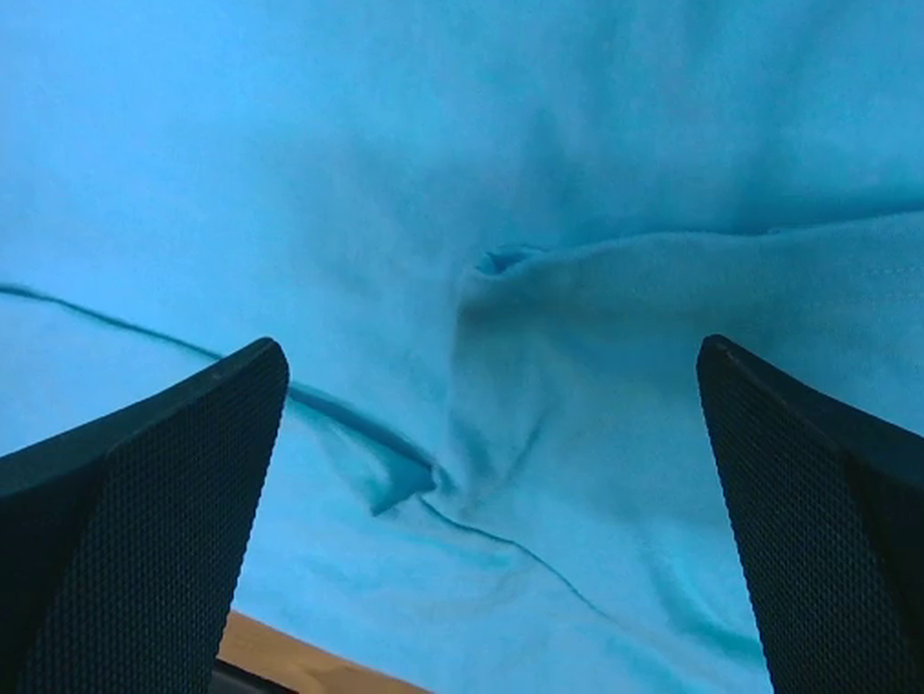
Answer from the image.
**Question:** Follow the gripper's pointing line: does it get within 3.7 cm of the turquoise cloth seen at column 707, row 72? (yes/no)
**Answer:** no

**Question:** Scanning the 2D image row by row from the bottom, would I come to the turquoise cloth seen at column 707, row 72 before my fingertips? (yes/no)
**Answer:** no

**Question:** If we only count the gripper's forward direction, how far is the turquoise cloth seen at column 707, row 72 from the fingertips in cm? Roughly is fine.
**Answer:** around 4 cm

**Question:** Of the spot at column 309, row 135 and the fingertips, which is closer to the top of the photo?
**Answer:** the spot at column 309, row 135

